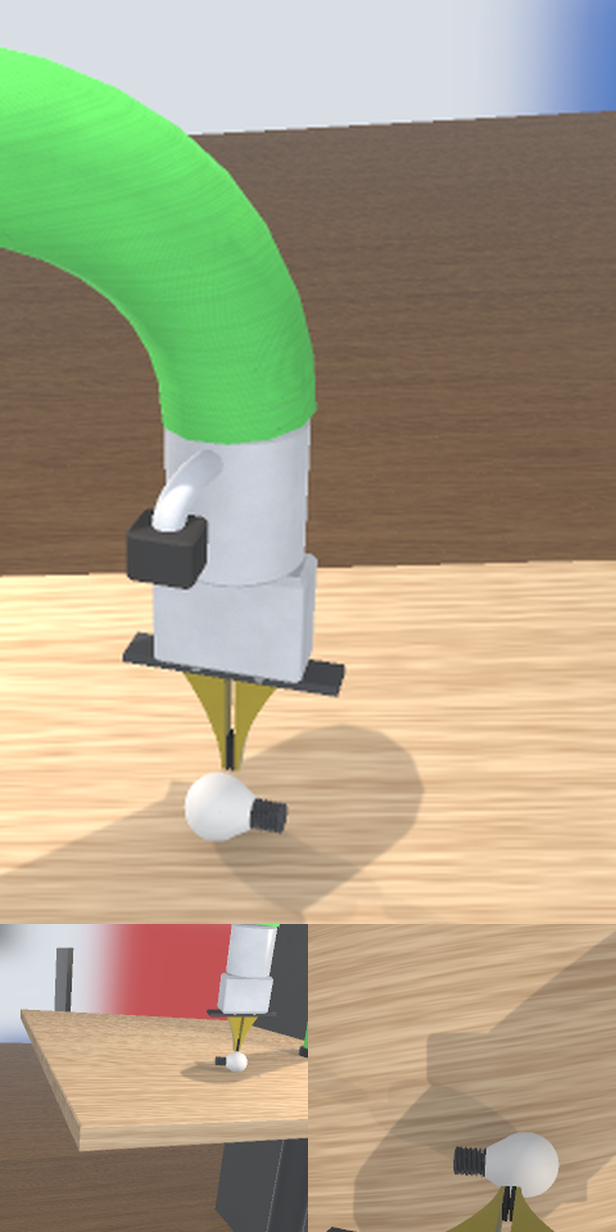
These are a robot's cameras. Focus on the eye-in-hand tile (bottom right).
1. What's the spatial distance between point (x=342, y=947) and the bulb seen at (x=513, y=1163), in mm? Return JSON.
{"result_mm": 186}
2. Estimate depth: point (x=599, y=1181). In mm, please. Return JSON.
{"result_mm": 200}
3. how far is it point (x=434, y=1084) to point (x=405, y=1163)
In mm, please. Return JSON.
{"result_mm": 53}
